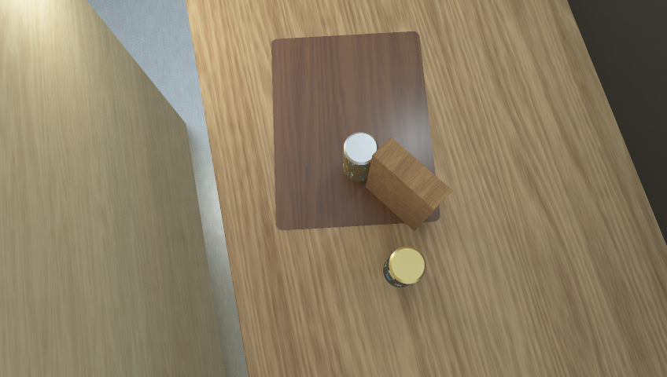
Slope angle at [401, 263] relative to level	0 deg
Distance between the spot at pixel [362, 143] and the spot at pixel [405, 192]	0.14 m
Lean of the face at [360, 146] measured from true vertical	90 deg
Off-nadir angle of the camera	15 deg
